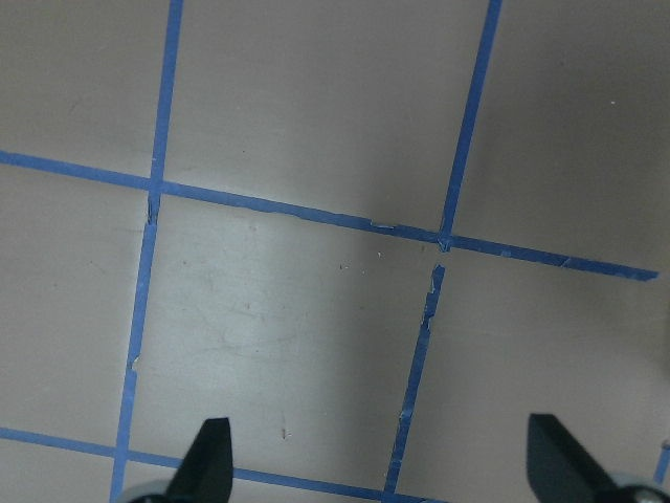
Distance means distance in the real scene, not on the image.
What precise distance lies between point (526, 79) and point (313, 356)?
0.282 m

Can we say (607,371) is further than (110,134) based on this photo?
Yes

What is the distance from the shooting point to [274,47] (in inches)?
14.69

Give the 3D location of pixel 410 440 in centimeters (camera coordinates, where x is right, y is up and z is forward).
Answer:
(6.4, -16.5, 42.7)

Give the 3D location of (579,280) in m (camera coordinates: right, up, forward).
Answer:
(0.202, -0.022, 0.405)

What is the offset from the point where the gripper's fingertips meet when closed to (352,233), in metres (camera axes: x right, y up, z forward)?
(-0.001, 0.074, 0.237)

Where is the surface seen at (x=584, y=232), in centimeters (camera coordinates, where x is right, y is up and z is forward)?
(20.3, 1.8, 39.9)

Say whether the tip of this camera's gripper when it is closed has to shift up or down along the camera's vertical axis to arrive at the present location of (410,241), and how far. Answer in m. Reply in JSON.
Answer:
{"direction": "up", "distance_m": 0.067}

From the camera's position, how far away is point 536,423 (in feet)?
0.453

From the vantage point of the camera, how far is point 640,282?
406 millimetres

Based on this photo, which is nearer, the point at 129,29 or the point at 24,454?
the point at 129,29

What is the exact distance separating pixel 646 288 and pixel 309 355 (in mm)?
289

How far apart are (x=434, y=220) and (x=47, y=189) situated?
31.3 cm

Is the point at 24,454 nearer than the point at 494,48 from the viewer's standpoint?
No

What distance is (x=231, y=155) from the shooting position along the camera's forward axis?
386 millimetres

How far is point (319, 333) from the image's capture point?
0.410 m

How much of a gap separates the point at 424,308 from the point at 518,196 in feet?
0.391

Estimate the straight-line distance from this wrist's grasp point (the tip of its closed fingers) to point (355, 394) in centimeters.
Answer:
26.7

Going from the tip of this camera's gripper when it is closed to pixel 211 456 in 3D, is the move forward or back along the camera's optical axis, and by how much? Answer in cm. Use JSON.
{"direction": "back", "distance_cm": 3.6}

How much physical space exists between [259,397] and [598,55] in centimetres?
39.1

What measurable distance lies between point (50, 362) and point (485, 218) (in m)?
0.384

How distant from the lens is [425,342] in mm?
413

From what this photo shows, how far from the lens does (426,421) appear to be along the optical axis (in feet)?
1.392

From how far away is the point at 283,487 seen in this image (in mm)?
433

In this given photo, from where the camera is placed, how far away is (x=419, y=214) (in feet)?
1.296
